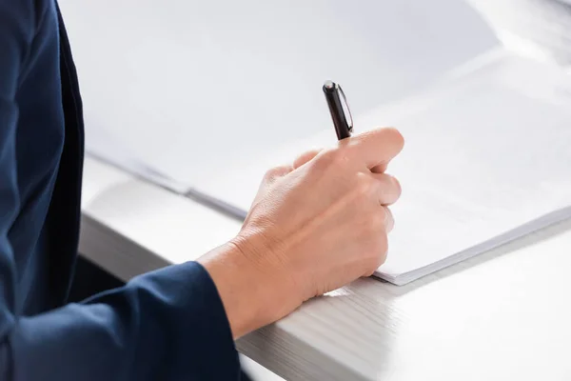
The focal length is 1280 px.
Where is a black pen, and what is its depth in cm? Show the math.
Position in the image: (339, 110)
Endpoints: (329, 81), (346, 136)
Size in the image = sqrt((346 - 329)^2 + (136 - 81)^2) = 58 px
Physical size: about 3.7 cm
Depth = focal length * physical size / size in the image = 1280 * 3.7 / 58 = 81.7 cm
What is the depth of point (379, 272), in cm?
79.1
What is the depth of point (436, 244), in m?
0.809
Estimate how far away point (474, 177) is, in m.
0.891
